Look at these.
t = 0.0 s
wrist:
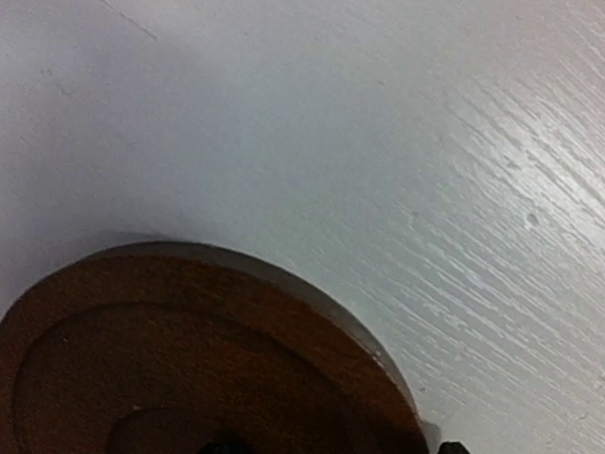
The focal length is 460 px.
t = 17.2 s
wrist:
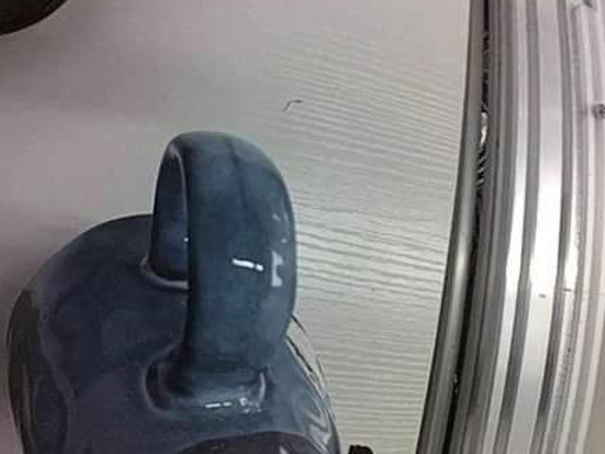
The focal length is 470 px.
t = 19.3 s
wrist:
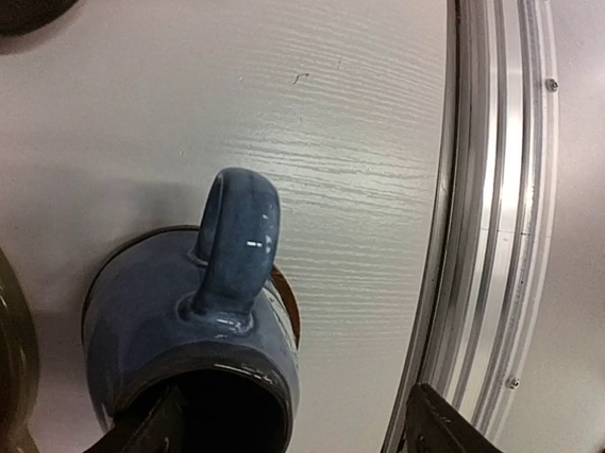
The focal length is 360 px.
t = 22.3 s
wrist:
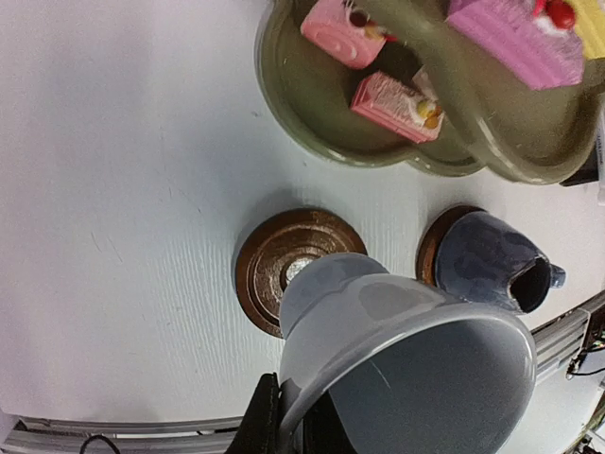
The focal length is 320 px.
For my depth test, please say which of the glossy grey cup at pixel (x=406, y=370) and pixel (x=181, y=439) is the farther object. pixel (x=181, y=439)
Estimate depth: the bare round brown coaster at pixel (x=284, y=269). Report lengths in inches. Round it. 10 inches
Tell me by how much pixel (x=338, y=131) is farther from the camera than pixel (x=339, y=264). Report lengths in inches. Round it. 3 inches
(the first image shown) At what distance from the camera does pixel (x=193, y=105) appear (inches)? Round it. 3 inches
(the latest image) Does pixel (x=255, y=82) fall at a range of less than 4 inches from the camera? no
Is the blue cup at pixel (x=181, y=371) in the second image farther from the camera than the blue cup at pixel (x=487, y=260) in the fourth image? no
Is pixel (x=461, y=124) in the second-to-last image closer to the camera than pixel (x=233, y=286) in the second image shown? no
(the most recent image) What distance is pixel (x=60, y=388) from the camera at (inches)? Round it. 9 inches
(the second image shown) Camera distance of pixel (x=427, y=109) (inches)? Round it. 10 inches
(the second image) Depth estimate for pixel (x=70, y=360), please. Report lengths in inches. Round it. 3 inches
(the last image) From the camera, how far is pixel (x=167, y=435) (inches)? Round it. 10 inches
